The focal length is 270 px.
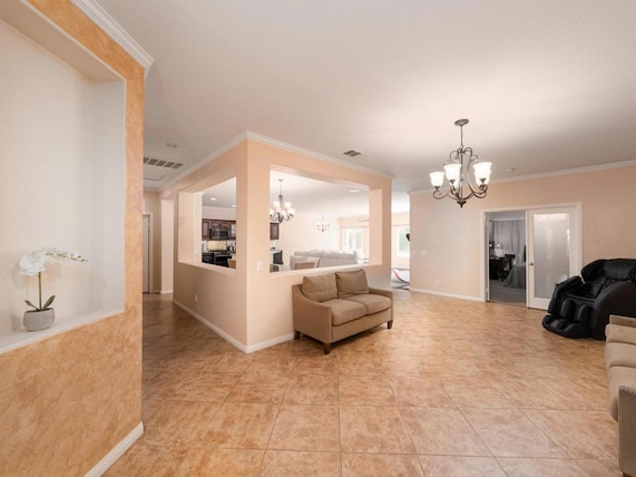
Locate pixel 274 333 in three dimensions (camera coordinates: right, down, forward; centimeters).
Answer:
(-54, 122, 344)

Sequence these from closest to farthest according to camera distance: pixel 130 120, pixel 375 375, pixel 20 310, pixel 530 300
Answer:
pixel 20 310 < pixel 130 120 < pixel 375 375 < pixel 530 300

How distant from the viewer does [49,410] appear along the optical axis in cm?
130

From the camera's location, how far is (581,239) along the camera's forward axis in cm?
450

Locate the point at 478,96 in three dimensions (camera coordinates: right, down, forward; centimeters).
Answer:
(142, -125, 232)

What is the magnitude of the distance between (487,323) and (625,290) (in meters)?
1.69

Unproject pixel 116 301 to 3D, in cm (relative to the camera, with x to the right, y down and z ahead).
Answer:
(-126, 39, 171)

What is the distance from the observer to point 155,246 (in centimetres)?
656

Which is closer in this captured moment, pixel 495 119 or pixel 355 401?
pixel 355 401

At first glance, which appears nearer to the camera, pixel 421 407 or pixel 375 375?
pixel 421 407

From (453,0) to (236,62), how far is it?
143 centimetres

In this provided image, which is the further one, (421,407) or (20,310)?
(421,407)

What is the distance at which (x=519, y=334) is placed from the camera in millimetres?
3711

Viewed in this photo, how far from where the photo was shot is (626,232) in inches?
162

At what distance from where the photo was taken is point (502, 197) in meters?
5.37

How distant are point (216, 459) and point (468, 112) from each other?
3.47 meters

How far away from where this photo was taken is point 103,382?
1567 millimetres

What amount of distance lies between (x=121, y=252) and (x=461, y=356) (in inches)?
136

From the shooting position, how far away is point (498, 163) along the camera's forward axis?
427cm

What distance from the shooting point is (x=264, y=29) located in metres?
1.65

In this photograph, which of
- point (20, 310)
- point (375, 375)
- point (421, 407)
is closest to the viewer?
point (20, 310)

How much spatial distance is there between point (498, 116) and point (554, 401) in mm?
2656

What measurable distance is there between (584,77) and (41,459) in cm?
411
